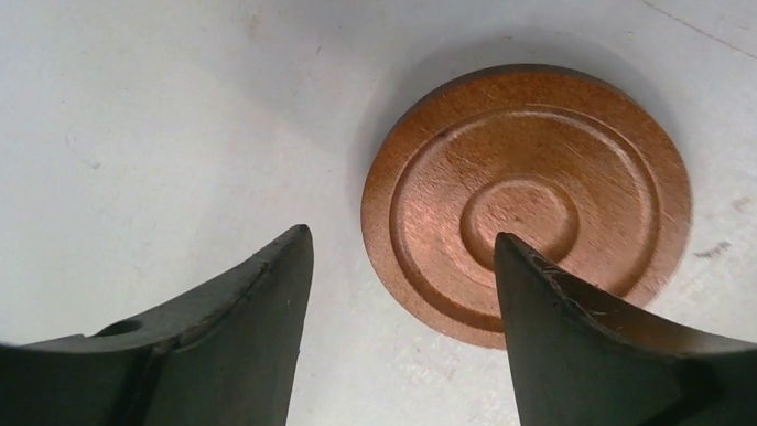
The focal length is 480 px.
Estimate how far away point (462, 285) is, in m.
0.180
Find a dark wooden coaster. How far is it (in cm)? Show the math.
Pixel: (528, 155)
Edge pixels: (367, 247), (678, 152)
Span in the image = √((678 - 367)² + (247 - 152)²) = 325 px
True span ≈ 10.7 cm
Depth = focal length × true span / span in the image = 480 × 10.7 / 325 = 15.8 cm
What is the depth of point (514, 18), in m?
0.141
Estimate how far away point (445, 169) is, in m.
0.159
